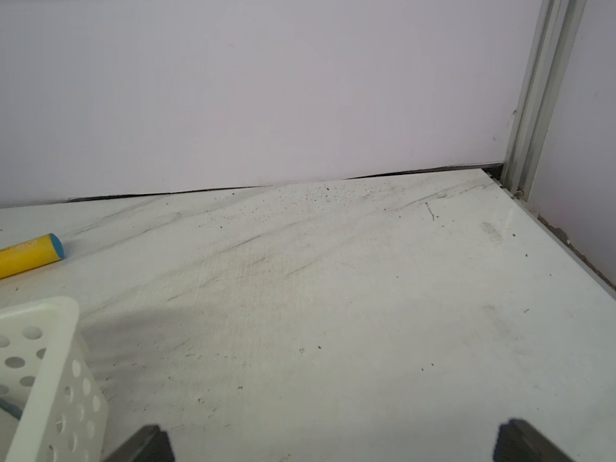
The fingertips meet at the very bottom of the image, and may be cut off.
The Euclidean distance from the gripper fingertips to the yellow handle is 36.1 centimeters.
Counting only the direction the gripper points, the white basket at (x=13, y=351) is ahead of the jaw tips by 8.4 centimeters.
The horizontal offset in the image from the tool tip to the white basket is 17.8 centimeters to the left.
